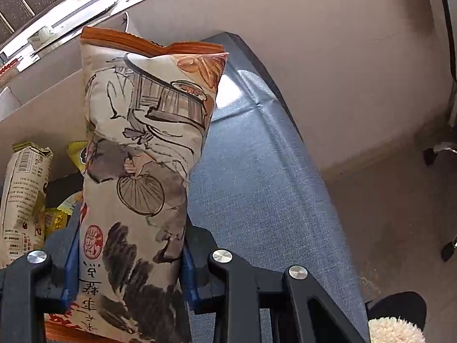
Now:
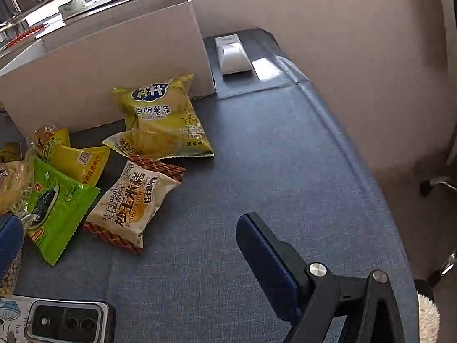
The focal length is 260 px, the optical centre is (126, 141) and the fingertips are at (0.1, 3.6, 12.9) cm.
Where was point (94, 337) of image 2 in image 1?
out of view
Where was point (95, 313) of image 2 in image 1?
out of view
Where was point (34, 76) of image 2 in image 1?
[6, 134]
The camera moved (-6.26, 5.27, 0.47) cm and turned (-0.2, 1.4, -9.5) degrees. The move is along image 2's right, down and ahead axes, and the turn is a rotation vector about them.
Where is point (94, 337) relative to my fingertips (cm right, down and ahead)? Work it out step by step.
Match in image 1: out of view, so can't triangulate
Estimated depth ≈ 12.6 cm
Right of the camera ≈ -2.0 cm
Down from the camera ≈ 12.1 cm
Offset = (right, down, depth) − fingertips = (-2.0, 12.1, 12.6) − (0.1, 3.6, 12.9) = (-2.1, 8.5, -0.3) cm
Between the fingers? no
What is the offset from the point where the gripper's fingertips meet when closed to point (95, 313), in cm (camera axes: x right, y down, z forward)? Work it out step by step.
Match in image 1: out of view, so can't triangulate
Estimated depth ≈ 14.0 cm
Right of the camera ≈ -2.0 cm
Down from the camera ≈ 11.1 cm
Offset = (right, down, depth) − fingertips = (-2.0, 11.1, 14.0) − (0.1, 3.6, 12.9) = (-2.1, 7.5, 1.1) cm
Between the fingers? no
